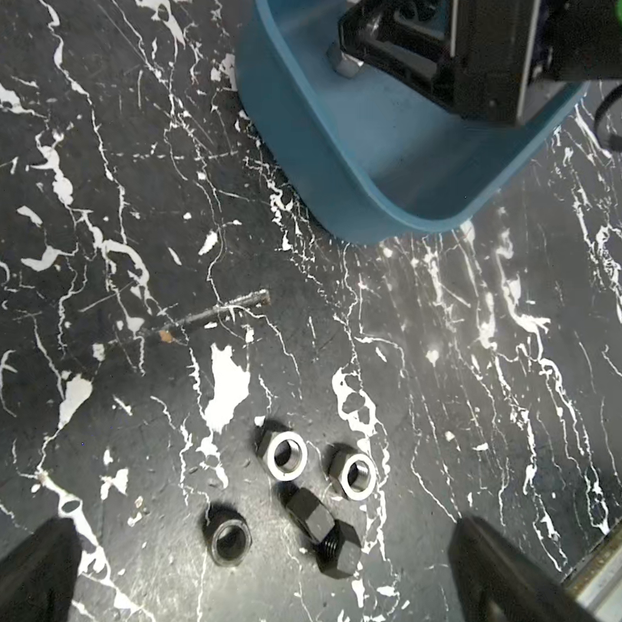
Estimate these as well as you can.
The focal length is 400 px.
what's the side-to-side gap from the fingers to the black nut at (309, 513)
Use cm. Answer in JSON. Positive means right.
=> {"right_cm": 2.1}
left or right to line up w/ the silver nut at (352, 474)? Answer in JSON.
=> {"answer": "right"}
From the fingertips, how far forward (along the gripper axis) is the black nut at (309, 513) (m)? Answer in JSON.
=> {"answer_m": 0.072}
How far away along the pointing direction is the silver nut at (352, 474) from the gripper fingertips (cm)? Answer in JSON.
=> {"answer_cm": 10.6}
